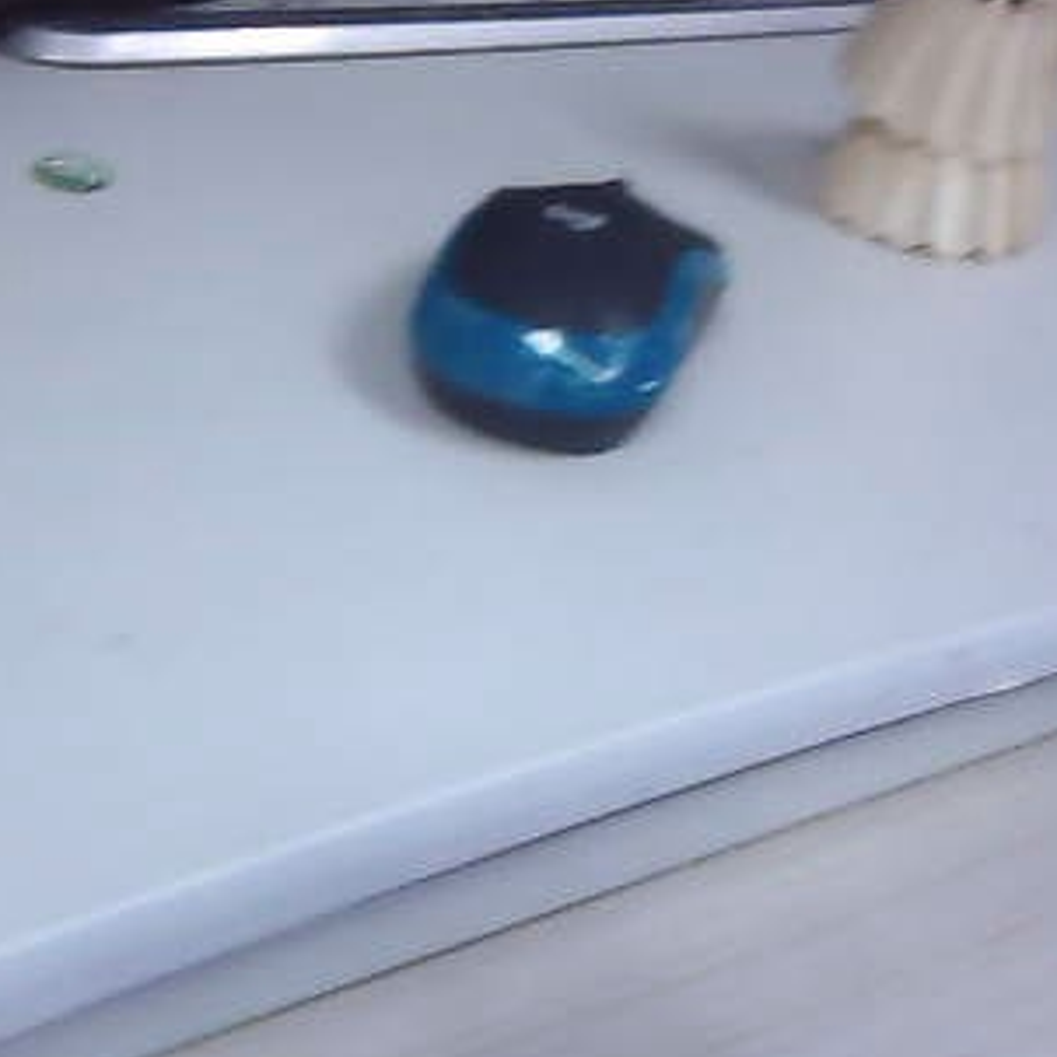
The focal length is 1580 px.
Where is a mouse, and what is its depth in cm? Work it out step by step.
Pixel: (561, 306)
Opposite edges: (450, 241), (667, 382)
Apparent span = √((667 − 450)² + (382 − 241)²) = 259 px
Physical span ≈ 5.2 cm
Distance from the camera = focal length × physical span / apparent span = 1580 × 5.2 / 259 = 31.7 cm
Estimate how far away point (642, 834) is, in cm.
28.2
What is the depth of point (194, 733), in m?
0.242
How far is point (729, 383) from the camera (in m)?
0.353
